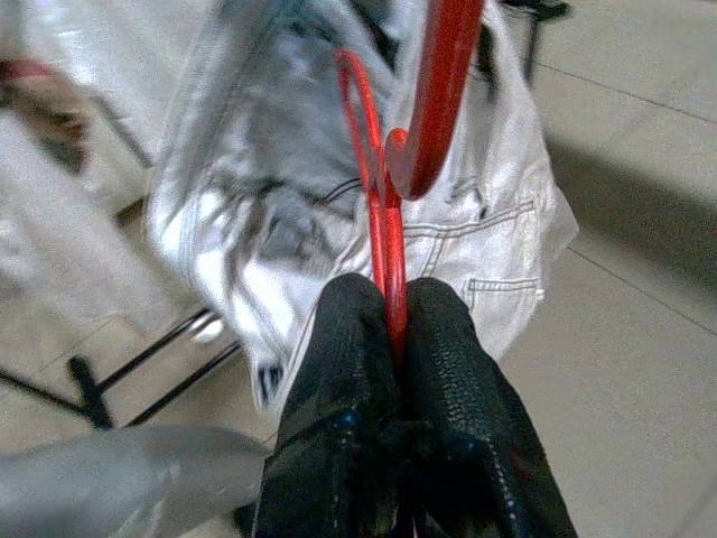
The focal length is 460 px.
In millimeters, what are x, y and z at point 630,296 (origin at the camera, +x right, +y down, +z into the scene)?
(519, 60, 868)

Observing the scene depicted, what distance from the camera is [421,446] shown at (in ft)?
0.20

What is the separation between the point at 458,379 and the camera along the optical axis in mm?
63

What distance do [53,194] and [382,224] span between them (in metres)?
0.62

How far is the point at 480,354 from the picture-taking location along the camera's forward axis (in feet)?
0.23

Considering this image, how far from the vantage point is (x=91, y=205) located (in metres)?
0.62

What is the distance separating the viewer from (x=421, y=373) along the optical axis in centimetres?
6.7

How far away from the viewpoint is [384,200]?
0.303ft

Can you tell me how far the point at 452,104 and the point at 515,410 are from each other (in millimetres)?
42

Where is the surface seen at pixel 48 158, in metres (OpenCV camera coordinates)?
(-0.378, -0.130, 0.544)

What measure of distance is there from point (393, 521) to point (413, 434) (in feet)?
0.04

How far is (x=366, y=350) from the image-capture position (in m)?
0.07

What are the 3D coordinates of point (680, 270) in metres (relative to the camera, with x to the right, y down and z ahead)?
(0.622, 0.010, 0.877)

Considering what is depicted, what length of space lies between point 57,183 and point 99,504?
1.321 ft

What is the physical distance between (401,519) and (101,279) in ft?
2.31

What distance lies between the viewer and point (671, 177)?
38.22 inches

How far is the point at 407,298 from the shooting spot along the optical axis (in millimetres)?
83
